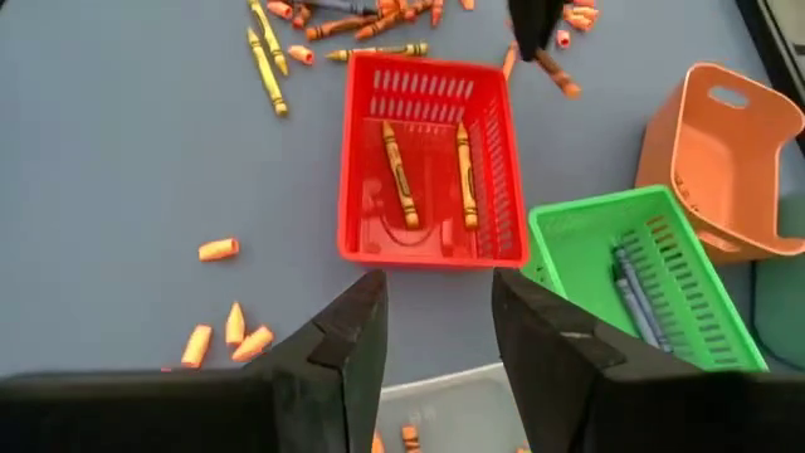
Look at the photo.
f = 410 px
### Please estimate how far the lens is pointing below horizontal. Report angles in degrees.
65

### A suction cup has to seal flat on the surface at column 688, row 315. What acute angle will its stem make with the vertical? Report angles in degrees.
79

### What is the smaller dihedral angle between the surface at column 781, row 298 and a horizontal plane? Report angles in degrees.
78

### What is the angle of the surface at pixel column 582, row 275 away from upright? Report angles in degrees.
89

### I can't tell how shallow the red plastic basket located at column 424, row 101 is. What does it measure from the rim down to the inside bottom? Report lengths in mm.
54

